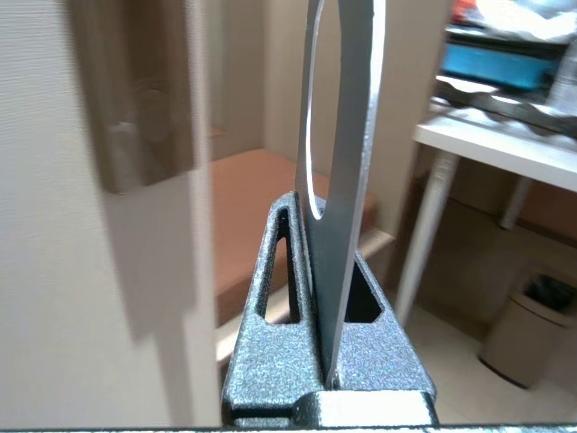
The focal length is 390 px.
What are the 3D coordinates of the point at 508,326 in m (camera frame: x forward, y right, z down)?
(1.096, 0.600, 0.303)

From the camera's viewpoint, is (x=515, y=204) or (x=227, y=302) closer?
(x=227, y=302)

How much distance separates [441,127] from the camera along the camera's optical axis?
86.4cm

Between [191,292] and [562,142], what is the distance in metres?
0.786

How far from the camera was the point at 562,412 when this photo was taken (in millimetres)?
1077

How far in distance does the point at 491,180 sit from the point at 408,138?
1.201m

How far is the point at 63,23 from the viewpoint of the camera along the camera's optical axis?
21.3cm

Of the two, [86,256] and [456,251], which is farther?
[456,251]

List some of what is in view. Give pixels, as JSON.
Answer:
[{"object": "sign", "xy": [341, 119]}]

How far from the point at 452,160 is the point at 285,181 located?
39.5 centimetres

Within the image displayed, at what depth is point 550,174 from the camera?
72.4 centimetres

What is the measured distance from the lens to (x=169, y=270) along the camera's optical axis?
1.170 feet

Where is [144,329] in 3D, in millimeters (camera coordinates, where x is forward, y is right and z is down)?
(360, -136, 106)

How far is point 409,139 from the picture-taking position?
899 mm

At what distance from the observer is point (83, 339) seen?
0.311m

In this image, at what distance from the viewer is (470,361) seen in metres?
1.201

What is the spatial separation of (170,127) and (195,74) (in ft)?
0.154

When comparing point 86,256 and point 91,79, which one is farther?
point 86,256
